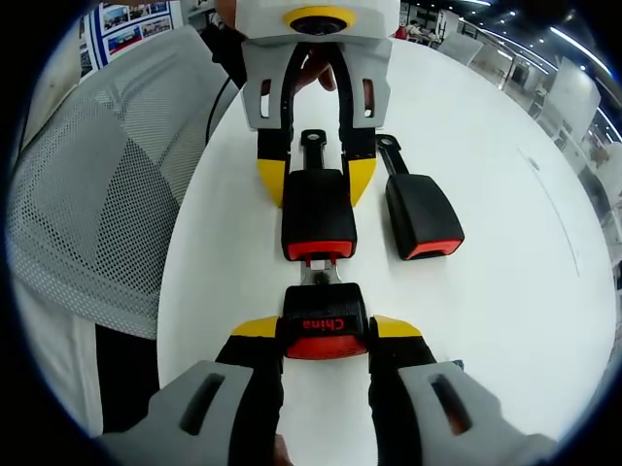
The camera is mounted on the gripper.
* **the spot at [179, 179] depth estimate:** 0.20 m.
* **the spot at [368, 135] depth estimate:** 0.13 m.
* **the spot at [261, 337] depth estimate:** 0.08 m.
